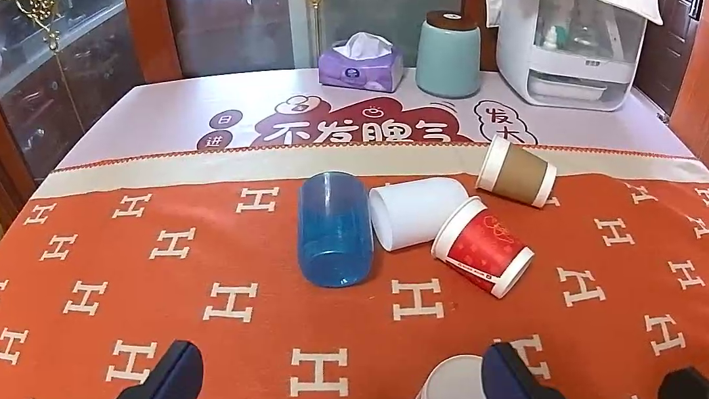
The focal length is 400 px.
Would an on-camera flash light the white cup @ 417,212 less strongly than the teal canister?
no

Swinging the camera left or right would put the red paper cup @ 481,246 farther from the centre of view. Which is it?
left

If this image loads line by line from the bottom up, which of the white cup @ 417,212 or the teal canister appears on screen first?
the white cup

